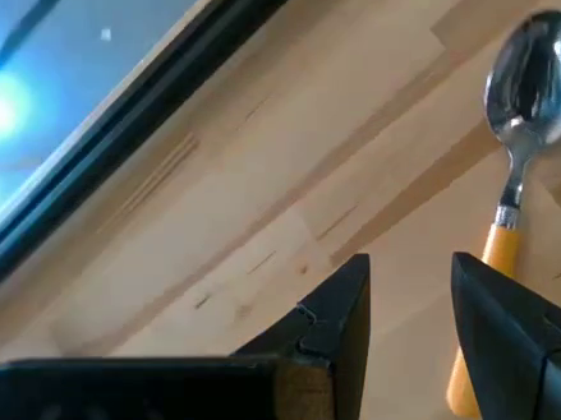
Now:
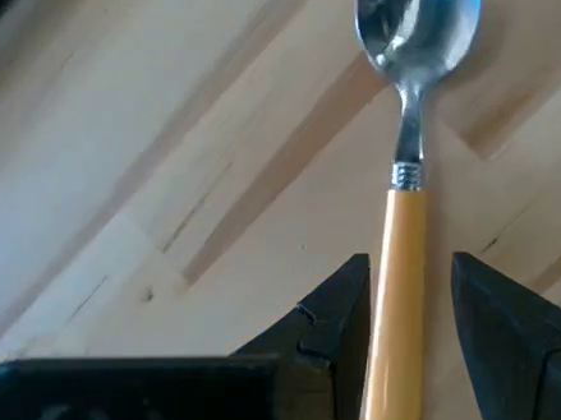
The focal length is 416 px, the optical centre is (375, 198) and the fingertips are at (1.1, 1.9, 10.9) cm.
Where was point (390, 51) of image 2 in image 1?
[506, 122]
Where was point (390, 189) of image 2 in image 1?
[493, 224]
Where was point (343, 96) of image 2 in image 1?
[466, 150]
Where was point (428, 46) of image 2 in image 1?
[534, 122]
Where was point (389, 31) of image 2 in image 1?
[509, 106]
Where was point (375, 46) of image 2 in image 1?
[495, 117]
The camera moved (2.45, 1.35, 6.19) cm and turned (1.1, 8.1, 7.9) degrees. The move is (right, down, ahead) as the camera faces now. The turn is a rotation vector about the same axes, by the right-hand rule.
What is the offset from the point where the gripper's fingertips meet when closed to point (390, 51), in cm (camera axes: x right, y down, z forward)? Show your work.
Same point in image 1: (506, 122)
Lens distortion: small
Corrected for the turn = (506, 122) rotated by (-1.1, -8.1, -7.9) degrees = (433, 120)
Disparity in y = 120 - 51 = 69 px
Pixels from centre = 120 - 198 = -78 px
Depth = (focal length * move down - pixels from centre * move ahead) / disparity = (416 * 1.35 - (-78) * 6.19) / 69 = (561.6 - (-482.82)) / 69 = 1044.42 / 69 = 15.1 cm
Right of the camera = (x - centre x) * depth / focal length = (390 - 375) * 15.1 / 416 = 0.5 cm
Down from the camera = (y - centre y) * depth / focal length = (51 - 198) * 15.1 / 416 = -5.3 cm
Offset = (right, down, depth) - fingertips = (0.5, -5.3, 15.1) - (1.1, 1.9, 10.9) = (-0.6, -7.2, 4.2) cm
Would the fingertips close on that exact spot? no
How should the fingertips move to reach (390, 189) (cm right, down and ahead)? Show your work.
Same point in image 1: (493, 224)
Lens distortion: small
Corrected for the turn = (493, 224) rotated by (-1.1, -8.1, -7.9) degrees = (435, 219)
Disparity in x = 435 - 390 = 45 px
Pixels from centre = 435 - 375 = 60 px
Depth = (focal length * move right - pixels from centre * move ahead) / disparity = (416 * 2.45 - 60 * 6.19) / 45 = (1019.2 - 371.4) / 45 = 647.8 / 45 = 14.4 cm
Right of the camera = (x - centre x) * depth / focal length = (390 - 375) * 14.4 / 416 = 0.5 cm
Down from the camera = (y - centre y) * depth / focal length = (189 - 198) * 14.4 / 416 = -0.3 cm
Offset = (right, down, depth) - fingertips = (0.5, -0.3, 14.4) - (1.1, 1.9, 10.9) = (-0.6, -2.2, 3.5) cm
Would the fingertips close on that exact spot? no
